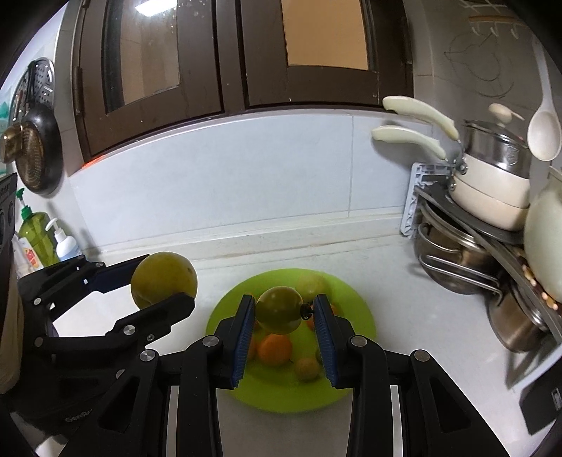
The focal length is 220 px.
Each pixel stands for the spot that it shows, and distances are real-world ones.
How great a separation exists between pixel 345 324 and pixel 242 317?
0.048 meters

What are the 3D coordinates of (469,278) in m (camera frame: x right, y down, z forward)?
(0.271, 0.054, 0.228)

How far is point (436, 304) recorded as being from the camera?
27.8cm

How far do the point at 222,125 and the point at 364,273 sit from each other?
343 mm

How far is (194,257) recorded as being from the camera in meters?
0.414

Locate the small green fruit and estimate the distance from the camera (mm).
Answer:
(279, 309), 113 mm

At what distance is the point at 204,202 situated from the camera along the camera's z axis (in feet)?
1.211

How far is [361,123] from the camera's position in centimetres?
31.6

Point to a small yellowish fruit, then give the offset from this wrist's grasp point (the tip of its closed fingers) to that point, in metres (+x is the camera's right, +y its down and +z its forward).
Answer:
(306, 369), offset (0.023, 0.104, 0.079)

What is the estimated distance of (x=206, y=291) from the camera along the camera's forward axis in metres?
0.348

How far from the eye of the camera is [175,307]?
0.373ft

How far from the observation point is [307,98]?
33.9 cm

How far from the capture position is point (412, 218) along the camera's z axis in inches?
15.43

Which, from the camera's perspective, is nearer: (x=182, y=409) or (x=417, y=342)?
(x=182, y=409)

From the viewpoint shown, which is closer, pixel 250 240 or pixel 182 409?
pixel 182 409

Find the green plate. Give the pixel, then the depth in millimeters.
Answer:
[316,397], 186 millimeters

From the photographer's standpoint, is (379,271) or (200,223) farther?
(200,223)

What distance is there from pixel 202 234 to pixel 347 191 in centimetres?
29.0

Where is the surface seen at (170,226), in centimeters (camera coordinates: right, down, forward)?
(-22.6, -3.0, 38.5)

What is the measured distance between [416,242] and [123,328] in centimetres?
47.3

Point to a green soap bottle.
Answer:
(33, 235)

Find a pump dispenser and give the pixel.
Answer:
(65, 243)

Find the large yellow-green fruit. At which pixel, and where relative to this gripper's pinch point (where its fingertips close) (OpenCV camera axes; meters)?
(163,280), offset (-0.077, -0.012, -0.010)
